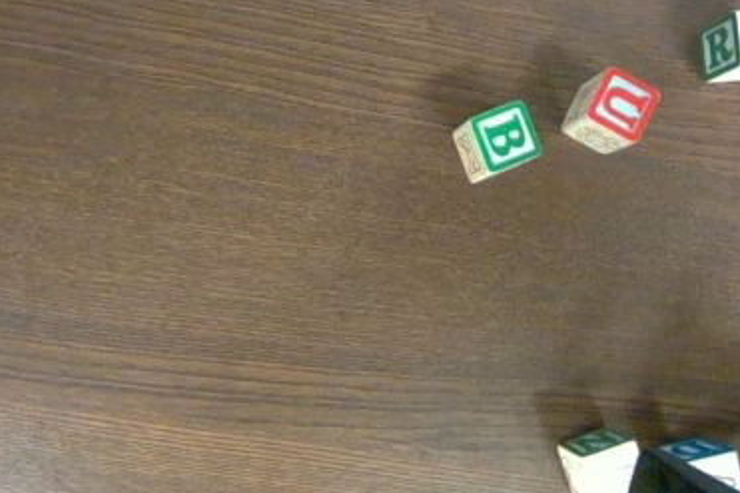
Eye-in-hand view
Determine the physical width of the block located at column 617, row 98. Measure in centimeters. 3.8
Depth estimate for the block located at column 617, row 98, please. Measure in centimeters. 32.3
